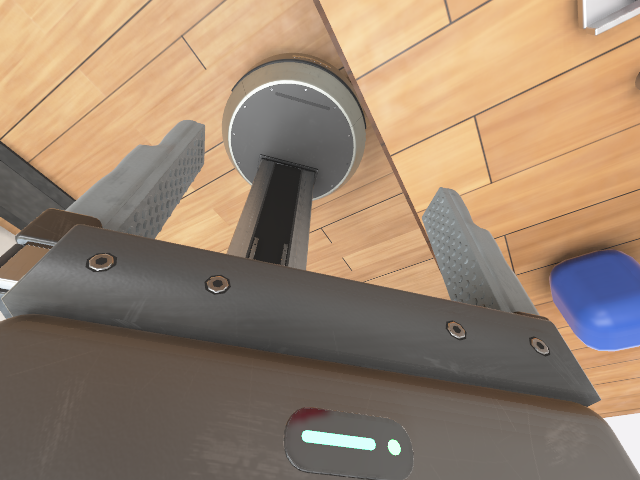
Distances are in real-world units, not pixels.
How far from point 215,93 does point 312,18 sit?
479mm

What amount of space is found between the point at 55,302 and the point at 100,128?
172.9 centimetres

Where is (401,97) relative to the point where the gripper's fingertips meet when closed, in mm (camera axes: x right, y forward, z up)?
(106, 262, 157)

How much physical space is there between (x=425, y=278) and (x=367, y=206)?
68.6cm

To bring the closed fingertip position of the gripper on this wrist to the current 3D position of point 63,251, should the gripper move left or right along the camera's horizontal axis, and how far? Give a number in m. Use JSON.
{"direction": "left", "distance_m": 0.048}

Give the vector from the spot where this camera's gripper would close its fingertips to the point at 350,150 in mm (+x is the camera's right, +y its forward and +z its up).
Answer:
(112, 1016, 303)

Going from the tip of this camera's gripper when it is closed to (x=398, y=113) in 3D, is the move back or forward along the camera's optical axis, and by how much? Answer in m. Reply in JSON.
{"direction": "forward", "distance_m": 0.275}

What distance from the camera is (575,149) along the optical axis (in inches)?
17.72

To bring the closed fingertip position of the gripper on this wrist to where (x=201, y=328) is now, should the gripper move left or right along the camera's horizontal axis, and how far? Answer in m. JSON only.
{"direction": "left", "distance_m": 0.022}

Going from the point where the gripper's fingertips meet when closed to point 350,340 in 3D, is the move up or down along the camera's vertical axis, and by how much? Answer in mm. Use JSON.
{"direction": "down", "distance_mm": 50}

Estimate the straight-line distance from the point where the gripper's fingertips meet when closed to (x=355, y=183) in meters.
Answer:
1.43

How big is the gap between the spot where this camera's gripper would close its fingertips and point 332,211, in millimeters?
1519

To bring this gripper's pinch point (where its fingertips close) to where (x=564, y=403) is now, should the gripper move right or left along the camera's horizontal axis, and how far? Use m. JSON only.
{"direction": "right", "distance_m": 0.046}

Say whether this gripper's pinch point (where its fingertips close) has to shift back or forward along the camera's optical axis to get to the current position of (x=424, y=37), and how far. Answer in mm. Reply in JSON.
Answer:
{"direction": "forward", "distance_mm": 218}

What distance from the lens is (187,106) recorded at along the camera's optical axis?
1328mm

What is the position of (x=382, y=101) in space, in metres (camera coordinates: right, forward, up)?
(0.083, 0.415, 0.184)

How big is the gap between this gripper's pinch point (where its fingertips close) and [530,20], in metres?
0.38

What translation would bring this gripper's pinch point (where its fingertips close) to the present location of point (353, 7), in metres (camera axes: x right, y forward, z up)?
(0.036, 0.201, 0.230)

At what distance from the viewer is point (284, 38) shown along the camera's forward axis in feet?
3.79

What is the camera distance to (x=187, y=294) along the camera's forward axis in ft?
0.18
